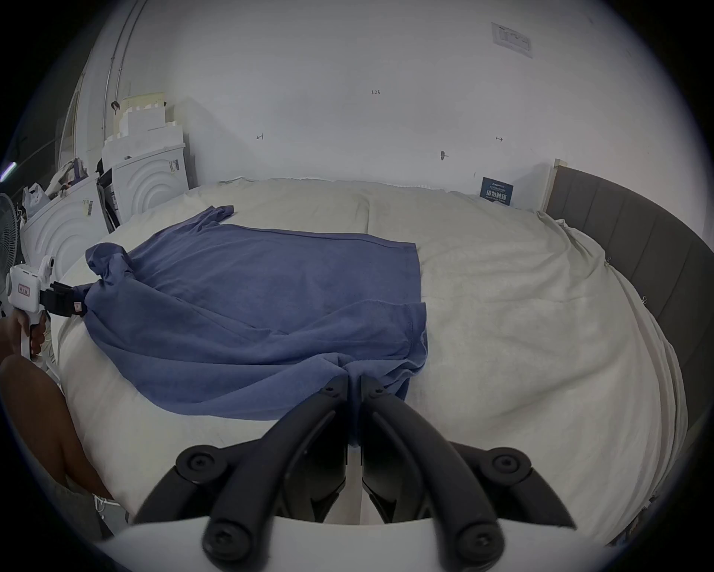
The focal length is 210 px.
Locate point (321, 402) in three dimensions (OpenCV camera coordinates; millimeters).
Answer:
(-15, 49, 80)

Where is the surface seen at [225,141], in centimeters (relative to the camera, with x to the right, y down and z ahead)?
(-82.5, -90.3, 94.8)

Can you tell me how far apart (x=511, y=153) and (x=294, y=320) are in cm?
116.7

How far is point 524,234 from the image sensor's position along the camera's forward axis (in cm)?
44.4

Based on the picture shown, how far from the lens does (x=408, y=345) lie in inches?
7.02

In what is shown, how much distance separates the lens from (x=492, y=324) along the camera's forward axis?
8.38 inches

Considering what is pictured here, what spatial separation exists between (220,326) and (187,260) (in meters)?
0.181

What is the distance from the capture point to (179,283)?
0.232 metres

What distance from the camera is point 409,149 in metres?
0.842

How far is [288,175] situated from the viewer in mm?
1029

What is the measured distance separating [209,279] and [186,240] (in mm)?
198

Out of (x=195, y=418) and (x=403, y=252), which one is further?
(x=403, y=252)

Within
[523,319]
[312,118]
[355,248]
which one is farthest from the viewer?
[312,118]

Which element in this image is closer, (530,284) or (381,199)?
(530,284)

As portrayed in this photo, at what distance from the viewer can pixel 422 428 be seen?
60mm

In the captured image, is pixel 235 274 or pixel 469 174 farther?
pixel 469 174

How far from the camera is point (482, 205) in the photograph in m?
0.680

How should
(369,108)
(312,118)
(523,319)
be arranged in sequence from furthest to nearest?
(312,118) > (369,108) > (523,319)

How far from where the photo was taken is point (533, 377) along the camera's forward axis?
15.3 cm

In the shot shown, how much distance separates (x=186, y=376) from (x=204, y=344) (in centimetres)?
4.0

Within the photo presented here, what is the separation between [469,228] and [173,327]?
567 millimetres

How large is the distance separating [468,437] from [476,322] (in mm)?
132

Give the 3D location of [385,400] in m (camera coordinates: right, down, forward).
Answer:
(0.012, 0.048, 0.082)
